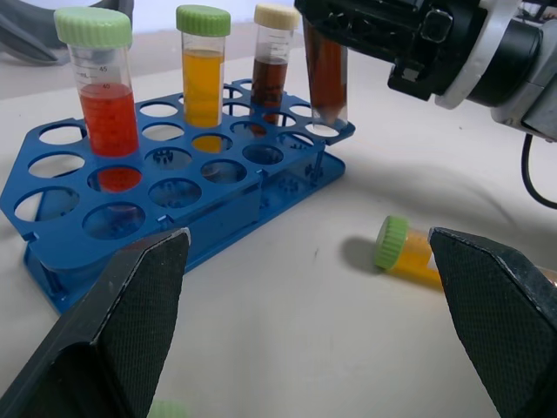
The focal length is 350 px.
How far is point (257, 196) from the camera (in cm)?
22.3
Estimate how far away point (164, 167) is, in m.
0.221
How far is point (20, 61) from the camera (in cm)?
43.6
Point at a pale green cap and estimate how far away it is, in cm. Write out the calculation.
Pixel: (392, 239)
Opposite edges: (381, 267), (398, 217)
Span in the image = √((398 - 381)² + (267 - 217)²) = 53 px
Physical span ≈ 3.4 cm
Distance from the camera = focal length · physical span / span in the image = 350 · 3.4 / 53 = 22.5 cm
